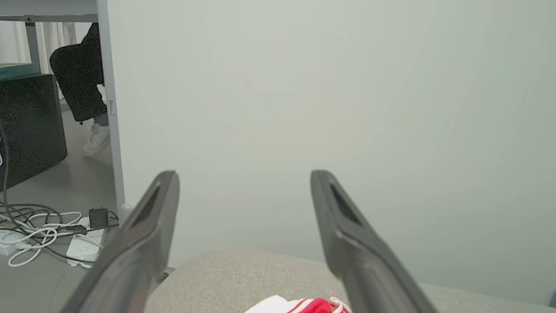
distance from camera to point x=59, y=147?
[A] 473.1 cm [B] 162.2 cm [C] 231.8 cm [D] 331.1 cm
[B]
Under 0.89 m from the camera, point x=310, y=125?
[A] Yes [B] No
[A]
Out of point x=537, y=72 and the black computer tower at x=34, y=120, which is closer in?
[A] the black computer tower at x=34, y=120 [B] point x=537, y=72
[B]
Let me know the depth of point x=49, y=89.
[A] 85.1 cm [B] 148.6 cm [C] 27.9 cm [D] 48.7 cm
[B]
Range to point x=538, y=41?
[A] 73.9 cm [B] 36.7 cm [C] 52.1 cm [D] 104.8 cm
[C]
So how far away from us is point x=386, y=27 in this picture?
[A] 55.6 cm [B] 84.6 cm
[A]
